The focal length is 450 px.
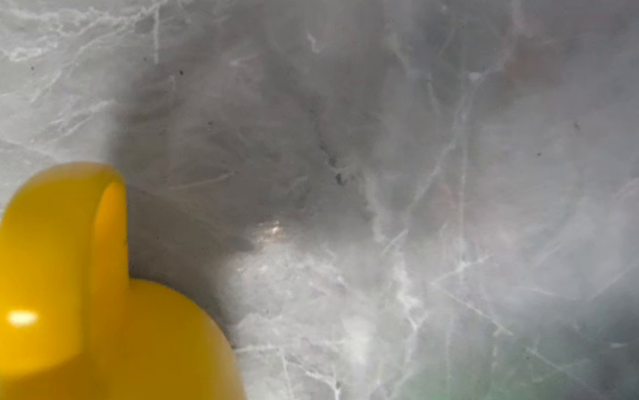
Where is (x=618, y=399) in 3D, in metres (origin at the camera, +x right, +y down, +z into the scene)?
(0.117, 0.076, 0.215)

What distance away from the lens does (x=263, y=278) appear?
158 millimetres

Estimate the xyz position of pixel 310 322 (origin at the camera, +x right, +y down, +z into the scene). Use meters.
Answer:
(-0.005, 0.041, 0.168)

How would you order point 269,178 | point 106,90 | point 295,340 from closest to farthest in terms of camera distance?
point 106,90
point 269,178
point 295,340

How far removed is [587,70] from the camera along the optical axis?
0.165m

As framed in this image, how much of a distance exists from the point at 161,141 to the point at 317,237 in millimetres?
61

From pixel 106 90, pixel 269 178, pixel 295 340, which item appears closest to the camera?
pixel 106 90

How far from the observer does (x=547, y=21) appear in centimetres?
15.6

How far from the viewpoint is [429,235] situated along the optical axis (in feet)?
0.554

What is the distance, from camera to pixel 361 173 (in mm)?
155

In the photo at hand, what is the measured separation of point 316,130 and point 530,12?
73 millimetres

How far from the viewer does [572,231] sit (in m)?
0.183

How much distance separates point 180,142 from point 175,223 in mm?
26

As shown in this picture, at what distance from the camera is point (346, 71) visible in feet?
0.471

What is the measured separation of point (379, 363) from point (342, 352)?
16mm

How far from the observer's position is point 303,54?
13.8 cm

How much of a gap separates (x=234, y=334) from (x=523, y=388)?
11.7 cm

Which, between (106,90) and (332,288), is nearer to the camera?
(106,90)

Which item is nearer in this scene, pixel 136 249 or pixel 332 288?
pixel 136 249

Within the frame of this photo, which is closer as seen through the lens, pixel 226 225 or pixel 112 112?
pixel 112 112

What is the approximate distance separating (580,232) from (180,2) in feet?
0.515

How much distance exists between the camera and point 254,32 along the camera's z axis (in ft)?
0.434

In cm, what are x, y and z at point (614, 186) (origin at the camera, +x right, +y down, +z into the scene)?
(9.9, -0.5, 18.2)
